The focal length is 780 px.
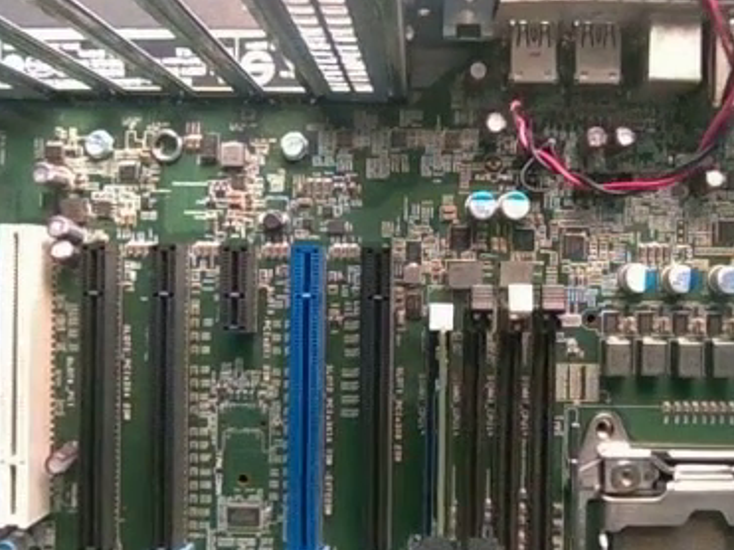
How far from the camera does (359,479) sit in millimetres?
234

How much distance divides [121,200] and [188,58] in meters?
0.06

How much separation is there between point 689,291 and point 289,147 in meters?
0.13

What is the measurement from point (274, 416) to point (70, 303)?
7.0 cm

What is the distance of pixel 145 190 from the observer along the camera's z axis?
0.782ft

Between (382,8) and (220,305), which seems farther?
(220,305)

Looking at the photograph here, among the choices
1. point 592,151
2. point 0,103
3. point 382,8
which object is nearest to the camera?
point 382,8

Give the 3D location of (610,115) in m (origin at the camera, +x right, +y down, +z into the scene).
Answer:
(0.073, -0.047, 0.227)

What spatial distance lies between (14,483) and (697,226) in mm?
213

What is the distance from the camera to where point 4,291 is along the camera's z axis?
8.90 inches

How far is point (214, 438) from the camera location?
9.36 inches

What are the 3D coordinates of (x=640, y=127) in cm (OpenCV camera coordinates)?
(8.2, -4.4, 22.7)

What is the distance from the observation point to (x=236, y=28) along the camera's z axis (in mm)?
169

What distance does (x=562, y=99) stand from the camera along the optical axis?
0.23m

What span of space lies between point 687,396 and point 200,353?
0.15m

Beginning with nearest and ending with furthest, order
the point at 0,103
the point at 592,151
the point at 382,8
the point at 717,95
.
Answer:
the point at 382,8 < the point at 717,95 < the point at 592,151 < the point at 0,103

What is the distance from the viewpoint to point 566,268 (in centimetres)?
22.9

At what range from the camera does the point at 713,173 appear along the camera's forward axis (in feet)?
0.70

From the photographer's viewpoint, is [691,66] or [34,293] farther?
[34,293]

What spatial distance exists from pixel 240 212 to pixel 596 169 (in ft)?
0.35

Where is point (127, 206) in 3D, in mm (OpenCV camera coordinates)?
(-71, -21, 239)

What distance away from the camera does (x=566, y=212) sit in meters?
0.23
